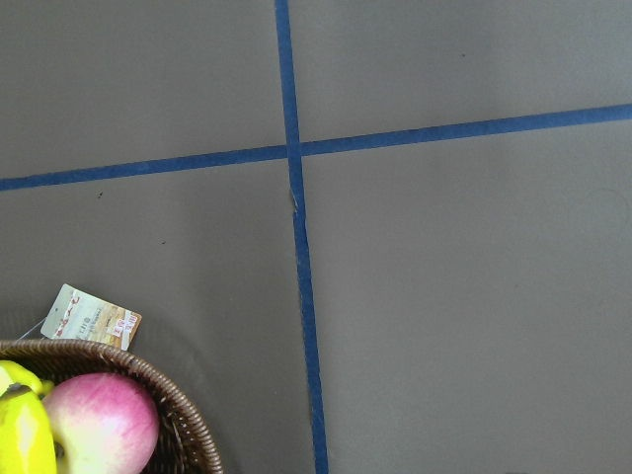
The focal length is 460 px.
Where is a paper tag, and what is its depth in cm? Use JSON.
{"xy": [77, 315], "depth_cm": 35.9}
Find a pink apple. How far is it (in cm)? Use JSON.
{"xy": [102, 414], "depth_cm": 29.6}
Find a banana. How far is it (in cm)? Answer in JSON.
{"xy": [27, 446], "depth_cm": 26.0}
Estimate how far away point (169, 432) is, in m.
0.351
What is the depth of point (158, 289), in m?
0.361
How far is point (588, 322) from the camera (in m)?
0.318
